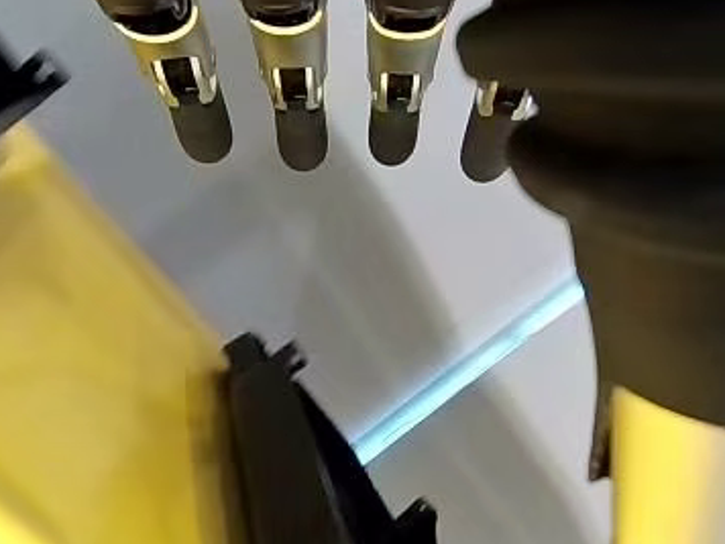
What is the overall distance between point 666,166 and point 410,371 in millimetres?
778

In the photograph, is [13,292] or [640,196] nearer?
[640,196]

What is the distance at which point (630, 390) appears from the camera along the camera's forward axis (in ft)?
0.248

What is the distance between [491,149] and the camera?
18.6 cm

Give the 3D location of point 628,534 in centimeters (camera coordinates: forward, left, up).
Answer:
(8.4, -3.5, -3.5)

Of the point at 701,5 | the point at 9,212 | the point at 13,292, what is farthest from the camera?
the point at 9,212

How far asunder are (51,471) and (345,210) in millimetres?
637

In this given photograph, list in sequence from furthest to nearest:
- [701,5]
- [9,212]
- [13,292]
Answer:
1. [9,212]
2. [13,292]
3. [701,5]

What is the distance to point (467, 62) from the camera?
7.3 centimetres

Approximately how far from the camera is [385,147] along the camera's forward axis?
0.192 meters

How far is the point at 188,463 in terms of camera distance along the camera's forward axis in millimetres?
196

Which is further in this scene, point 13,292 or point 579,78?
point 13,292

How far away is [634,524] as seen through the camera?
8.2cm

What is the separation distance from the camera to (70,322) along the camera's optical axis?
7.60 inches

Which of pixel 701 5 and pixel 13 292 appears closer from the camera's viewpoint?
pixel 701 5

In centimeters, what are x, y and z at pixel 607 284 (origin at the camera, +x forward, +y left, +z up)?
(7.1, -2.6, -0.2)

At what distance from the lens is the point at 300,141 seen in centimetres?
18.6

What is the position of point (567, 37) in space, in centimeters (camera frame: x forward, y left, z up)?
(6.1, -1.8, 2.1)

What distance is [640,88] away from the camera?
0.189 ft

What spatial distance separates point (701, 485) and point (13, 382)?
0.457ft

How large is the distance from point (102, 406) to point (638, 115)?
0.159m

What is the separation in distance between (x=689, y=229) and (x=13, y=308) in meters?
0.165
